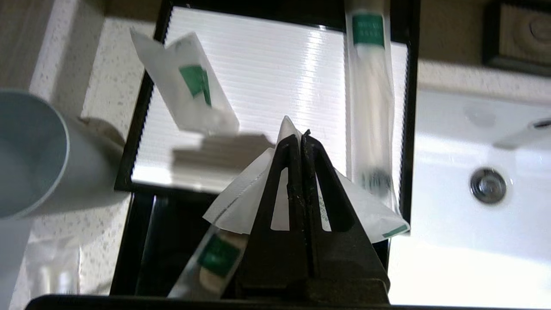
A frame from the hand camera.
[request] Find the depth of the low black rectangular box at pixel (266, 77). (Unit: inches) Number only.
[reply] 8.7
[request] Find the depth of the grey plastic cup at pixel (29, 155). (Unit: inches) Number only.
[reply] 8.2
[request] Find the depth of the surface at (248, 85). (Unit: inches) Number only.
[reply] 8.6
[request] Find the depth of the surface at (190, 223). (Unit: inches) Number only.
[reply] 9.7
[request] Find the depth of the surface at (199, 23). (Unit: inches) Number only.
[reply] 8.9
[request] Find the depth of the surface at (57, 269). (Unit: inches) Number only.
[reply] 9.4
